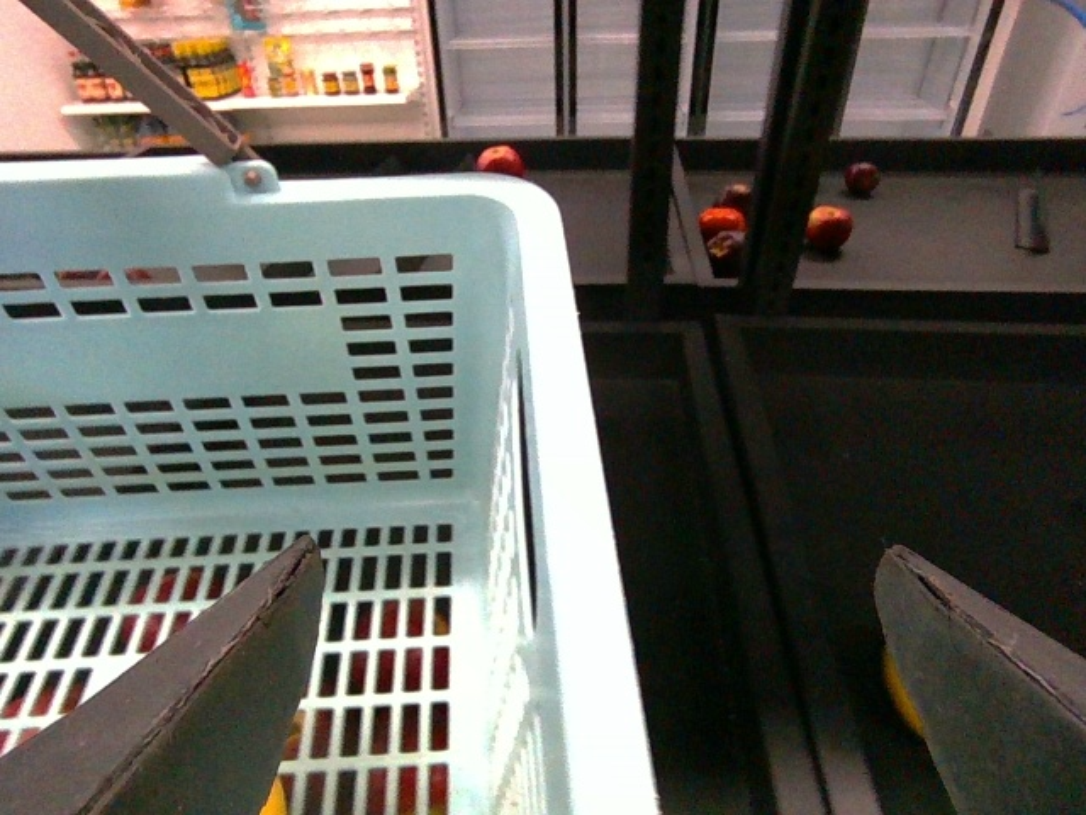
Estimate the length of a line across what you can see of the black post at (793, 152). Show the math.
Actual size: about 6.7 cm
Endpoints: (761, 145), (824, 159)
Apparent size = sqrt((824 - 761)^2 + (159 - 145)^2) = 65 px
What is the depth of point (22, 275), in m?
0.287
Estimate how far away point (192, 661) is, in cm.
7.2
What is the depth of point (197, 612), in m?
0.341
